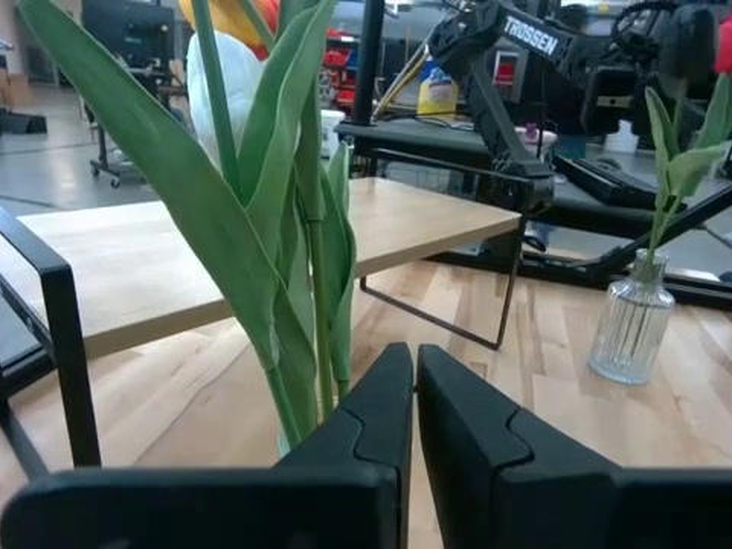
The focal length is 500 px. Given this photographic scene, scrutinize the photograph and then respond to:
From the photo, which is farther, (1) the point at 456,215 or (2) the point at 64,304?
(1) the point at 456,215

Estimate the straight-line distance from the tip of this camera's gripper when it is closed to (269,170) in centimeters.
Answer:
6.4

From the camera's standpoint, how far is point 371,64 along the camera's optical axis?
3.782 ft

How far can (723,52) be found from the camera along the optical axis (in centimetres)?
45.8

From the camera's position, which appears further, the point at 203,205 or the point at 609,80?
the point at 609,80

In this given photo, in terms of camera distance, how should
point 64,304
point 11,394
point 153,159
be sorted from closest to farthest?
1. point 153,159
2. point 64,304
3. point 11,394

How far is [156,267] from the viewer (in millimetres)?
295

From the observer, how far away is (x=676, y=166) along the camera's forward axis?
1.372 ft

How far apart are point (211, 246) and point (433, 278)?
0.625 meters

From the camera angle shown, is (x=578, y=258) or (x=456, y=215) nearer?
(x=456, y=215)

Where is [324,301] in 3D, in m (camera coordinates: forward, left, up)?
(0.164, 0.014, -0.009)

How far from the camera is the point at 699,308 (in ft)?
2.349

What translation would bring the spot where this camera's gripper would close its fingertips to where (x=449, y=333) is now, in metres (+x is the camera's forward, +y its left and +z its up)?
(0.471, -0.087, -0.049)

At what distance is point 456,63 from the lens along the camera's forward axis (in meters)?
0.747

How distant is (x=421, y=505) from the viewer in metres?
0.342

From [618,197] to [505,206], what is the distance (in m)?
0.411

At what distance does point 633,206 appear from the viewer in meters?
0.968

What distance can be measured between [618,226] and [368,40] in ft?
2.233

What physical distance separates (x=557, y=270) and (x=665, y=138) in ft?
1.195

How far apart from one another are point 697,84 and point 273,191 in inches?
19.80

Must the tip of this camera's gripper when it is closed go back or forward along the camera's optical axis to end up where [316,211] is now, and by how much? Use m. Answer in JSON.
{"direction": "forward", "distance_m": 0.044}

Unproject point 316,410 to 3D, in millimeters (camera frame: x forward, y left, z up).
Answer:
(165, 17, -46)

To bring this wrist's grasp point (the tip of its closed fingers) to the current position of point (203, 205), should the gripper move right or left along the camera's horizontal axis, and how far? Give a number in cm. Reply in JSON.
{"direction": "left", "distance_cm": 5.1}

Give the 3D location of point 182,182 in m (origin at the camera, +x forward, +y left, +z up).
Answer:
(0.118, 0.044, 0.022)

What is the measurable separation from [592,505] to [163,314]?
0.238m

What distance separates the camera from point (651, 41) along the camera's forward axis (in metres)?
0.508

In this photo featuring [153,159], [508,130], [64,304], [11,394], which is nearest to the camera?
[153,159]
